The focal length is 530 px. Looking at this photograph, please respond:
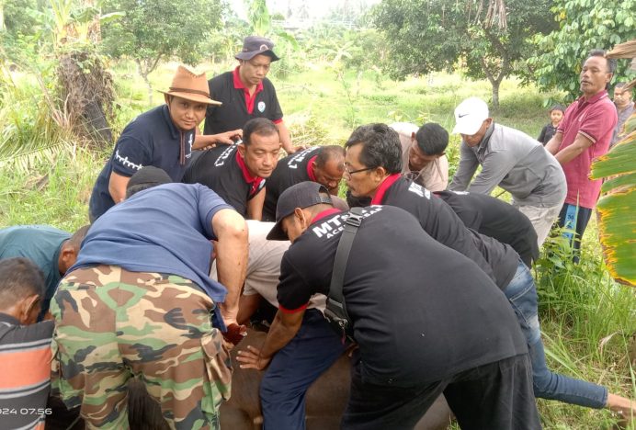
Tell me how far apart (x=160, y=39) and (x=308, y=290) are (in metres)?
15.5

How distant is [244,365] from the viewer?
2.62m

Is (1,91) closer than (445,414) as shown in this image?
No

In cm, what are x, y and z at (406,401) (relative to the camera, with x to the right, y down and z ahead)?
(35, 74, 210)

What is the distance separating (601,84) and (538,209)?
125cm

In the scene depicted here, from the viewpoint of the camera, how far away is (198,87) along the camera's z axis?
3.54 m

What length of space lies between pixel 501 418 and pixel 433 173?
2.03 m

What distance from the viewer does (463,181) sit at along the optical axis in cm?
450

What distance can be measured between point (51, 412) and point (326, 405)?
48.8 inches

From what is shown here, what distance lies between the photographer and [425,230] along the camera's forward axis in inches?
99.3

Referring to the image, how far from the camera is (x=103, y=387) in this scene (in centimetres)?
192

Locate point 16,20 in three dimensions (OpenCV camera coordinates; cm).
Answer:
(-1252, -806, 2198)

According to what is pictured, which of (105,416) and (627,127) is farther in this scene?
(627,127)

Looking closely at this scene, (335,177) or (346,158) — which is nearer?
(346,158)

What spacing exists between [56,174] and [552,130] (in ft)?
20.4

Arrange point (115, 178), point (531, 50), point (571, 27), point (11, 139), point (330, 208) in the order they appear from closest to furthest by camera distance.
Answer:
point (330, 208), point (115, 178), point (11, 139), point (571, 27), point (531, 50)

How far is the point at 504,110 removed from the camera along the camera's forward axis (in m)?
16.0

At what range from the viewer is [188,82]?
350 cm

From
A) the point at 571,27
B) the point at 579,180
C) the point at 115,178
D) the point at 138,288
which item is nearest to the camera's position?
the point at 138,288

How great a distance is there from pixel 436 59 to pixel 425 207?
14.8 m

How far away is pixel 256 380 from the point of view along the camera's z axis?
2.60m

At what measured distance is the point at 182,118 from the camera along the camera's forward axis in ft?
11.4

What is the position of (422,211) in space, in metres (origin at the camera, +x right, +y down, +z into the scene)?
(0.50, -0.02, 2.52)
